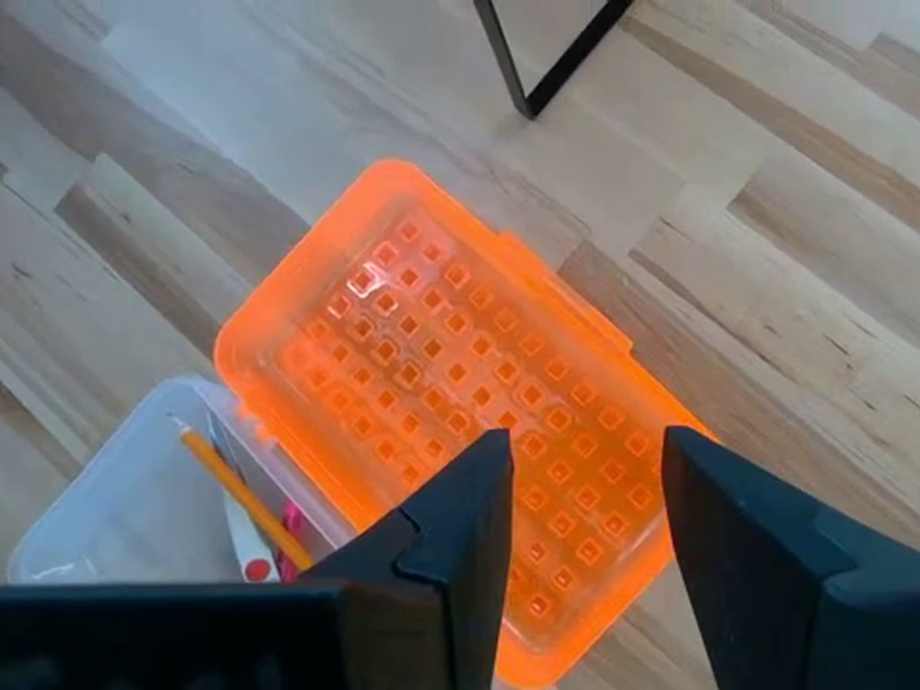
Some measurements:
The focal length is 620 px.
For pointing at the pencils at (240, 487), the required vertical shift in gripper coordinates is down.
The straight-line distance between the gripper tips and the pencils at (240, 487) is 24.2 centimeters.
